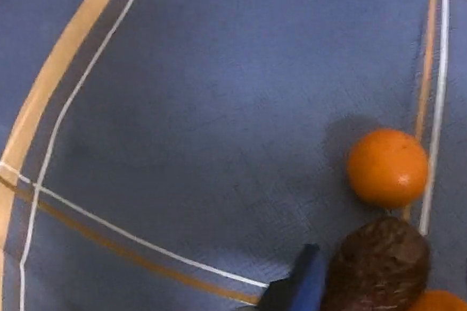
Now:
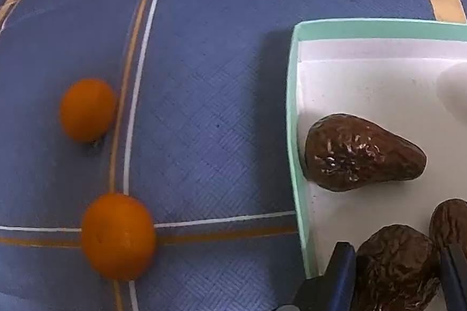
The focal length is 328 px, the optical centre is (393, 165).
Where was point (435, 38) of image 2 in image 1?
out of view
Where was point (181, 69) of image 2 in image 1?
out of view
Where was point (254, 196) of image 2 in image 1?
out of view
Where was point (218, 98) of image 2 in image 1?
out of view
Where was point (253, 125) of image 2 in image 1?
out of view
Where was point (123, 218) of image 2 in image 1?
out of view
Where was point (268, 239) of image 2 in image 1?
out of view
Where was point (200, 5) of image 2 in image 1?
out of view
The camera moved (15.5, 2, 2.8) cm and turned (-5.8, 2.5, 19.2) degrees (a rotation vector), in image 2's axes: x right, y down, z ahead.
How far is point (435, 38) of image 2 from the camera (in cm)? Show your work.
In image 1: out of view, so can't triangulate
Depth ≈ 18.5 cm
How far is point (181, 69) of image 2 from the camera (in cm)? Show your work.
In image 1: out of view, so can't triangulate
Depth ≈ 15.3 cm
